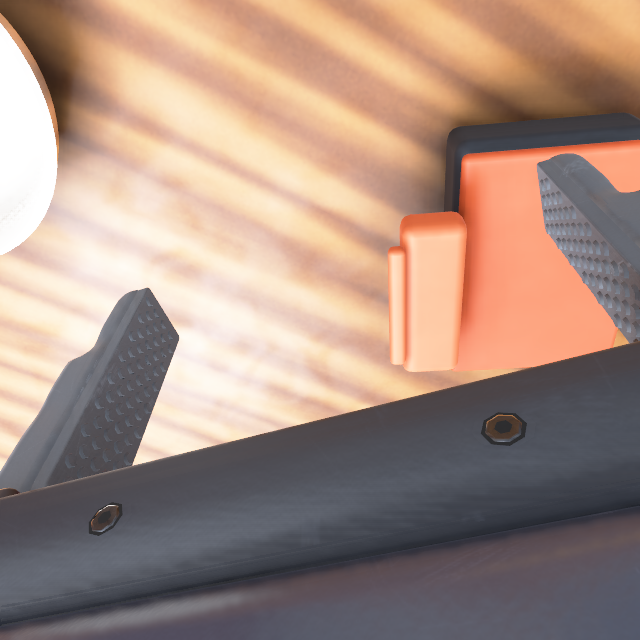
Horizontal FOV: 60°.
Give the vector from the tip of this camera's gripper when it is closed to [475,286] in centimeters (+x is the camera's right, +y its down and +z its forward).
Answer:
(5.5, 0.4, 5.9)

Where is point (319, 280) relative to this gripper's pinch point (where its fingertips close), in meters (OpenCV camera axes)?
(-0.006, -0.001, 0.097)

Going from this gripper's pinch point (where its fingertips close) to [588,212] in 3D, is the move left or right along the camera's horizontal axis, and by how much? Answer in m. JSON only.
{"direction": "right", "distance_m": 0.049}

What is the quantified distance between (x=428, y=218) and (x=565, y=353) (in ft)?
0.313

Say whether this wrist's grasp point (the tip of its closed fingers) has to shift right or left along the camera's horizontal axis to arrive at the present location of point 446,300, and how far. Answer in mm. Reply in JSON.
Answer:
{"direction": "right", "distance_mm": 40}

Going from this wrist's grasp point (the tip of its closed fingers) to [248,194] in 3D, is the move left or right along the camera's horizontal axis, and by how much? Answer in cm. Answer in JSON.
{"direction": "left", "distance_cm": 3.5}

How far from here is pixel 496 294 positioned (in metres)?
0.216

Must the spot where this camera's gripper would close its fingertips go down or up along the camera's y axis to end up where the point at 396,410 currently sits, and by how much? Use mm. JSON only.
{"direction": "down", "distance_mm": 28}

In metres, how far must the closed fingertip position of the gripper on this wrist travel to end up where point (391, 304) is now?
0.047

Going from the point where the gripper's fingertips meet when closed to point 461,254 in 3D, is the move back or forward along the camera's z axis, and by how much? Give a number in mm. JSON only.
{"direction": "forward", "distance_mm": 31}

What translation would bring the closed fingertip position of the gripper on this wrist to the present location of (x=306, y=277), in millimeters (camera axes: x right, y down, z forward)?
(-12, -2, 97)

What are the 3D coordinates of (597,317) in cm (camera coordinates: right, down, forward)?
(11.2, -0.1, 22.2)

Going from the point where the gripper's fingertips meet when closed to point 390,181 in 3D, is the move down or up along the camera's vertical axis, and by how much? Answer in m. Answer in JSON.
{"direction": "up", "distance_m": 0.040}

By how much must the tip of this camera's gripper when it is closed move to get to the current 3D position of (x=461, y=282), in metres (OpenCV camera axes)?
(0.044, 0.004, 0.038)

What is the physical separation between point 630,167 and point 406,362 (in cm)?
10.3

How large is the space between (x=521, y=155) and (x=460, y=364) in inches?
3.58

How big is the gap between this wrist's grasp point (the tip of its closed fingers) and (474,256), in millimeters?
74

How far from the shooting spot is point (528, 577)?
0.151 feet

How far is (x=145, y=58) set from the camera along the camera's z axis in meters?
0.200

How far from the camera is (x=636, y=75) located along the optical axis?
201 millimetres
